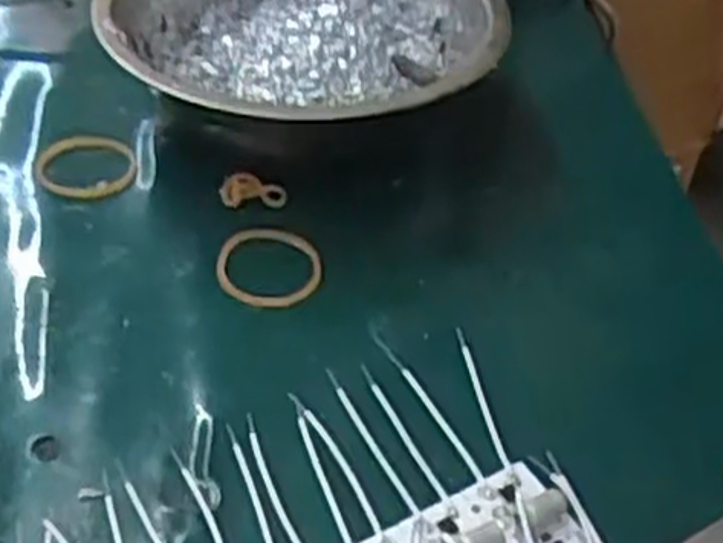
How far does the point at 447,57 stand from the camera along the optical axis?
380mm

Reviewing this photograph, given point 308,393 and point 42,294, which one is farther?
point 42,294

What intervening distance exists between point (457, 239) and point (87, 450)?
0.14m

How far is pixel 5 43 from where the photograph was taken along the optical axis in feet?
1.43

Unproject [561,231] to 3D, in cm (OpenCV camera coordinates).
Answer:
(6.2, -1.2, 34.4)

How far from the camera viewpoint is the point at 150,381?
28.2 centimetres

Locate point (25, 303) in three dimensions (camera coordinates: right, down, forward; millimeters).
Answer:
(-92, 9, 303)

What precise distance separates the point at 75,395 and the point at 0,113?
150mm

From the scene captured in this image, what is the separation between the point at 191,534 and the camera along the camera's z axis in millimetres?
244

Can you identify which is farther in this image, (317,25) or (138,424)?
(317,25)

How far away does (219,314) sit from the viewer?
301mm

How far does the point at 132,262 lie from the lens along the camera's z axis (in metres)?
0.32

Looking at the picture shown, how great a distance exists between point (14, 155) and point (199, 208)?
7.0 centimetres

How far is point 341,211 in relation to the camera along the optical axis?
0.34 m

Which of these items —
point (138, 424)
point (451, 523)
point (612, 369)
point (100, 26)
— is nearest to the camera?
point (451, 523)

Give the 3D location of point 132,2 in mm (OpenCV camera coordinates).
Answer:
(-76, -88, 376)

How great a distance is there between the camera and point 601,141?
1.299ft

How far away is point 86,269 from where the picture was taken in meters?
0.32

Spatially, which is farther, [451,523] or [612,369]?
[612,369]

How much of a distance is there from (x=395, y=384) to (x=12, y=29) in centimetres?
24.4

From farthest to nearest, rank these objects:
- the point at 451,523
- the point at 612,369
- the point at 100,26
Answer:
the point at 100,26 > the point at 612,369 > the point at 451,523

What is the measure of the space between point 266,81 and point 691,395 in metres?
0.17

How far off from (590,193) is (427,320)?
0.09 m
